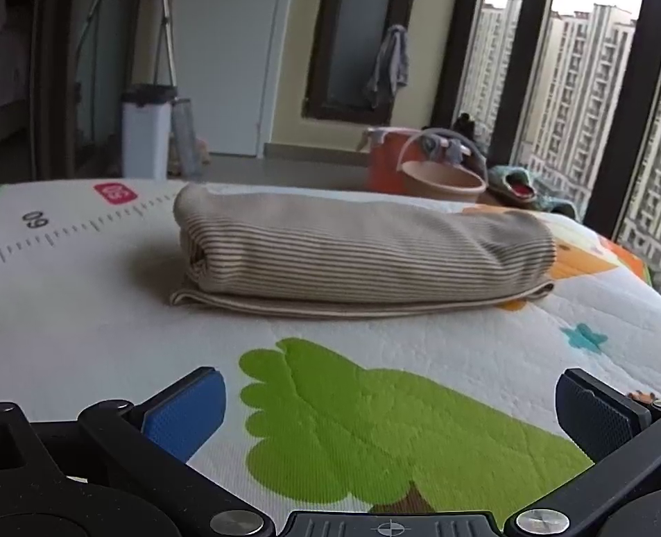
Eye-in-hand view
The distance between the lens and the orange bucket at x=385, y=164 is 1.9 m.
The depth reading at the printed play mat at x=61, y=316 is 0.3 m.
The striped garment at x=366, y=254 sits 0.4 m from the camera.
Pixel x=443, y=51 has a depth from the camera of 2.3 m.
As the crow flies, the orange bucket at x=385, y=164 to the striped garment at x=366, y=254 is 1.5 m.
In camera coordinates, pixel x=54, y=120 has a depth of 1.4 m.
